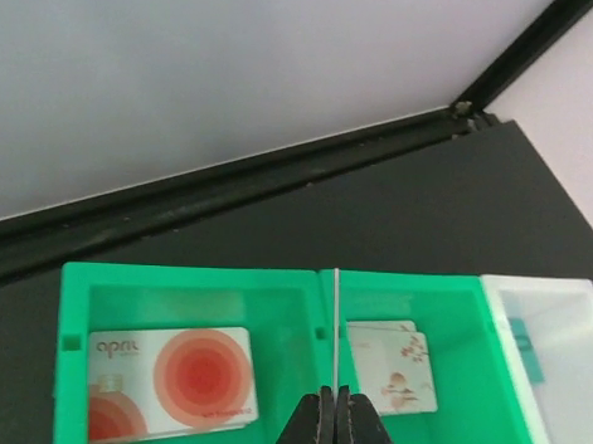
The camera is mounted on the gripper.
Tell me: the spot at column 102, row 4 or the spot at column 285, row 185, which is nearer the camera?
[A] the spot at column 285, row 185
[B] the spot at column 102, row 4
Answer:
[B] the spot at column 102, row 4
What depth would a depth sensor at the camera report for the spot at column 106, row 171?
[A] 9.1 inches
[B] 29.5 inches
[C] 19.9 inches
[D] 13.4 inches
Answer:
[D] 13.4 inches
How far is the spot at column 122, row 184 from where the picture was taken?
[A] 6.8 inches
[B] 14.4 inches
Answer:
[B] 14.4 inches
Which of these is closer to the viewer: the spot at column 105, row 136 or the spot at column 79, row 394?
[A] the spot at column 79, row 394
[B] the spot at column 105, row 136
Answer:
[A] the spot at column 79, row 394
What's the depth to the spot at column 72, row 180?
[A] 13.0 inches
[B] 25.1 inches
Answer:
[A] 13.0 inches
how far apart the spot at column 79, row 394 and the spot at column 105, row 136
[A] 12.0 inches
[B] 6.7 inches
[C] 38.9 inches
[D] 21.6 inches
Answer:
[B] 6.7 inches
